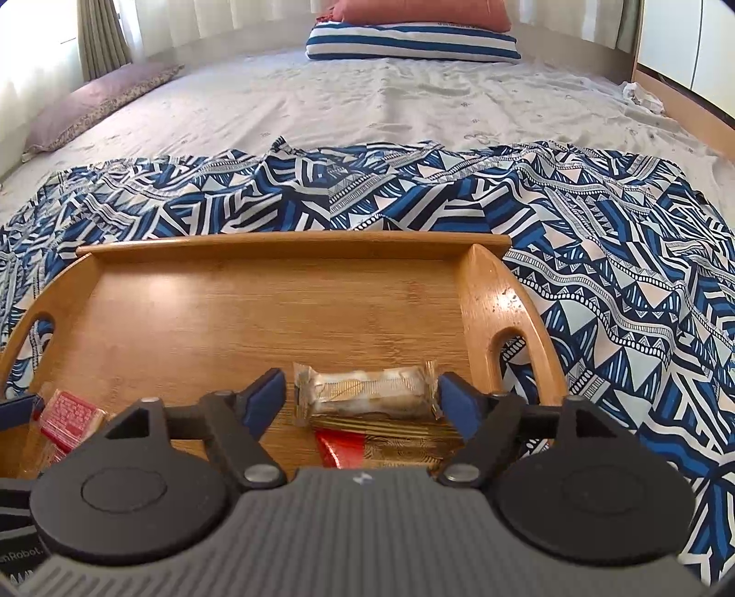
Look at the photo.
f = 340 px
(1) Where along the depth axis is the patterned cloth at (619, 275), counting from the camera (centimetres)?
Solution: 22.5
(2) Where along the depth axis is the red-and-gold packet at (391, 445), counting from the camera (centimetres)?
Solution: 12.5
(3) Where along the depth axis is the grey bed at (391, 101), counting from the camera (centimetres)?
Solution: 49.4
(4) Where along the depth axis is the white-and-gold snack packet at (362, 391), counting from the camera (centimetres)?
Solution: 15.4
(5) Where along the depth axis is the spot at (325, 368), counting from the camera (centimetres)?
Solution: 18.1
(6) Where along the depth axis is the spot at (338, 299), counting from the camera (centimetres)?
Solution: 21.3
